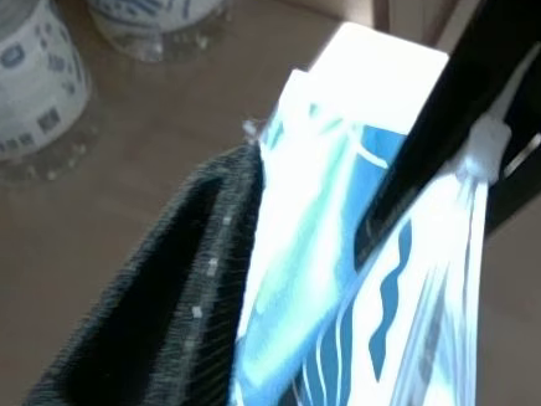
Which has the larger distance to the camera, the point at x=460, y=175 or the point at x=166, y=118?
the point at x=166, y=118
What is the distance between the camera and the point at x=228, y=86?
approximately 39.8 centimeters
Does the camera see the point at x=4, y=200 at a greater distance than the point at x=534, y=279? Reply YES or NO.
YES
